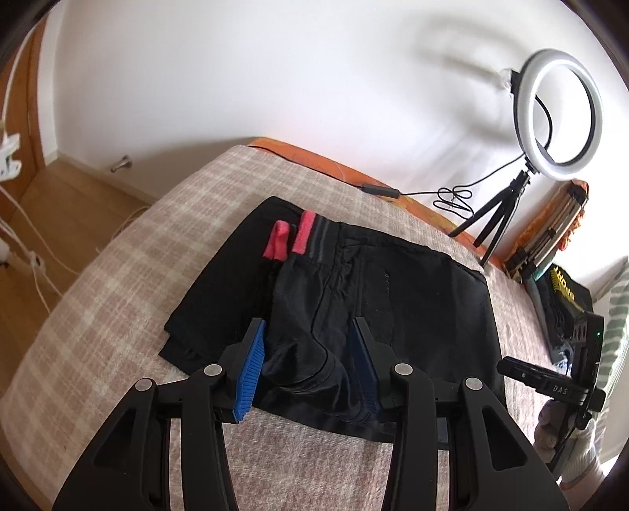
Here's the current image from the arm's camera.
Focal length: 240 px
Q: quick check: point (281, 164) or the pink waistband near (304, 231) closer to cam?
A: pink waistband near (304, 231)
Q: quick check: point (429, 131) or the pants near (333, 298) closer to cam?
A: pants near (333, 298)
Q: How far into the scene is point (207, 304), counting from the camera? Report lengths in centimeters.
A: 17.9
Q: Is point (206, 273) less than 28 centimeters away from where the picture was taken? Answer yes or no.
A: Yes.
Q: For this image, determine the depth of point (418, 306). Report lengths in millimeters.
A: 243
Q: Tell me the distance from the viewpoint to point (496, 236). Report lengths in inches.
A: 14.0
